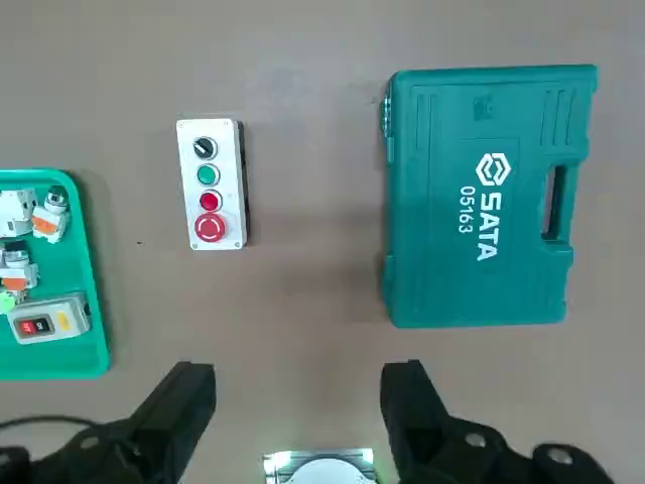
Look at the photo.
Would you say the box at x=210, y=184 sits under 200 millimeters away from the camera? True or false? false
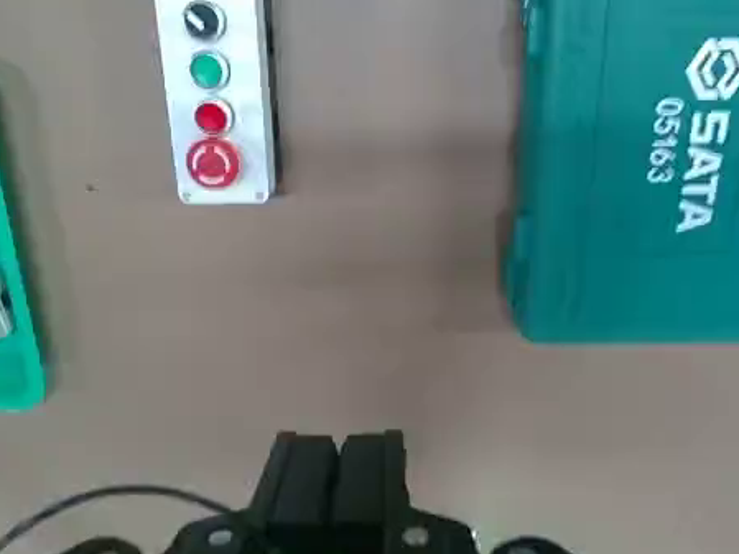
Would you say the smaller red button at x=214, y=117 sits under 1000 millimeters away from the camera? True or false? true
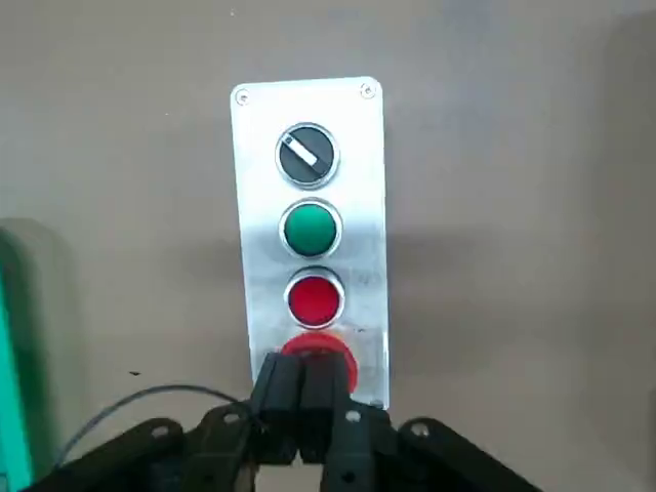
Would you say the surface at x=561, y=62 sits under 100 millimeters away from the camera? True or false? false
